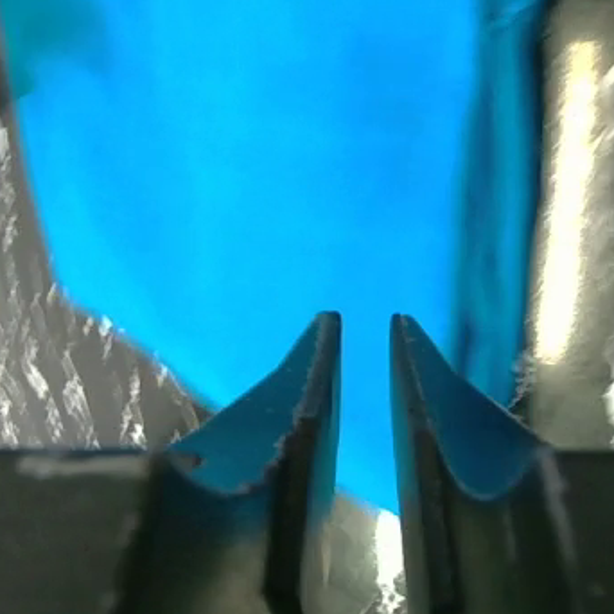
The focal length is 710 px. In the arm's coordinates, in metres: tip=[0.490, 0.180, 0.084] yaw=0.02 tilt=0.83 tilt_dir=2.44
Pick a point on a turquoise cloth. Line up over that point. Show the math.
Turquoise cloth: at (266, 20)
Where the gripper would land: (505, 244)
Offset right in the image ~ -0.072 m
Offset up in the image ~ 0.058 m
Image right, in the arm's axes = (cos(yaw), sin(yaw)) = (cos(0.02), sin(0.02)) = (1.000, 0.020)
Image up, in the arm's axes = (-sin(yaw), cos(yaw)) = (-0.020, 1.000)
Move = offset right * image right + offset up * image up = -0.072 * (1.000, 0.020) + 0.058 * (-0.020, 1.000) = (-0.073, 0.057) m
New position = tip + move = (0.490, 0.180) + (-0.073, 0.057) = (0.417, 0.237) m
Length of the move = sqrt((-0.073)**2 + 0.057**2) = 0.093 m
Lined up before moving (within 0.02 m)? 0.093 >= 0.02, so no
